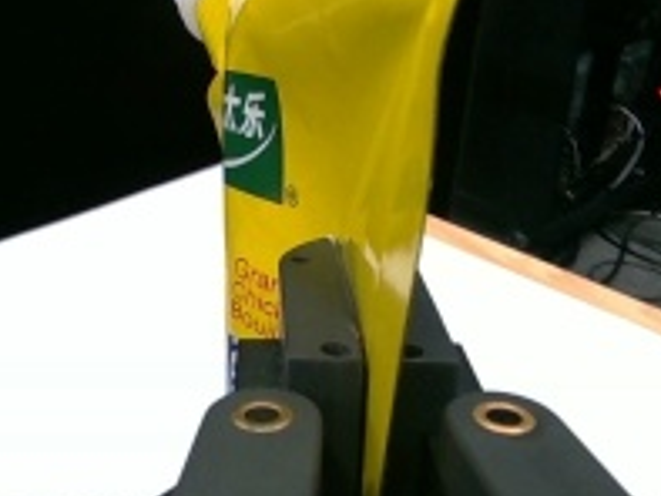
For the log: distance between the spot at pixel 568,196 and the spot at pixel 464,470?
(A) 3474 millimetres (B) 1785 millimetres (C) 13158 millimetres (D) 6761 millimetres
B

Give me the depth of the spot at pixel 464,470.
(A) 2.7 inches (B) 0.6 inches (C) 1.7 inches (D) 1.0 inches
A

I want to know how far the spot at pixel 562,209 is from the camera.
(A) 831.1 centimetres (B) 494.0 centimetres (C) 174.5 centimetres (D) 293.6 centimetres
C

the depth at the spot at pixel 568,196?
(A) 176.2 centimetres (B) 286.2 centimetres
A

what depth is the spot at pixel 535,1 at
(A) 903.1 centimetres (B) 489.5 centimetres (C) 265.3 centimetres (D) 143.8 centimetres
D

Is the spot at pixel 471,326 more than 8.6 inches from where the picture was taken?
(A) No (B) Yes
B

